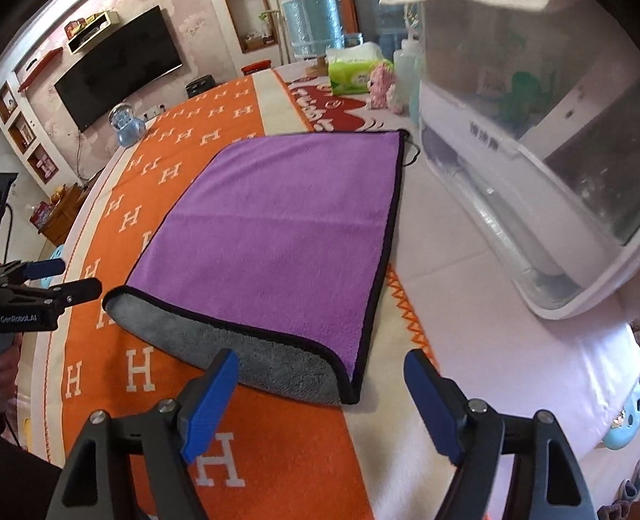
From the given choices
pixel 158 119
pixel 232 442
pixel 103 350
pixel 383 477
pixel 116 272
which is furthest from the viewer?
pixel 158 119

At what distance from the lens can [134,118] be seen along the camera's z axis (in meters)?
0.587

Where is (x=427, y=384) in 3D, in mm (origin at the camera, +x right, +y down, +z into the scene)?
(40, 45, 84)

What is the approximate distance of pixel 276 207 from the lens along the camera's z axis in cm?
27.8

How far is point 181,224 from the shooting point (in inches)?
11.71

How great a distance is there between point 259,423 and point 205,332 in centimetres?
8.7

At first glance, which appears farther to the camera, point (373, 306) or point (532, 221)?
point (373, 306)

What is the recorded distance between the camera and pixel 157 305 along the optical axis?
0.222 m

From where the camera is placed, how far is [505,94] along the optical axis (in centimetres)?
15.9

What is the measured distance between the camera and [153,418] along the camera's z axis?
59 millimetres

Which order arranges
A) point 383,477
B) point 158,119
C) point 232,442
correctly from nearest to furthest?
point 383,477 < point 232,442 < point 158,119

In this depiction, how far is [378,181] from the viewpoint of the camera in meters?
0.278

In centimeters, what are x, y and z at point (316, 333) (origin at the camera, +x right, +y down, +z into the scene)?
(-0.2, 5.4, 18.9)

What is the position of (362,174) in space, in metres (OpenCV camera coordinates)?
(0.049, -0.098, 0.288)

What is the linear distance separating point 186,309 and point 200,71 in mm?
2176

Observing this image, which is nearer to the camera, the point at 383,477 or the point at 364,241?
the point at 383,477

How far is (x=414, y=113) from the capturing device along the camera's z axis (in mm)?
337

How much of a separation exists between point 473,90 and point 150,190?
48.8cm

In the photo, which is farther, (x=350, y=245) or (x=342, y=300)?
(x=350, y=245)

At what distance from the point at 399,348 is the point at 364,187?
0.174 m

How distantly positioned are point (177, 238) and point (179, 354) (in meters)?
0.150

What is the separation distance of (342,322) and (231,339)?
8.8 cm

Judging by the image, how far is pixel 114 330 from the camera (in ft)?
0.757
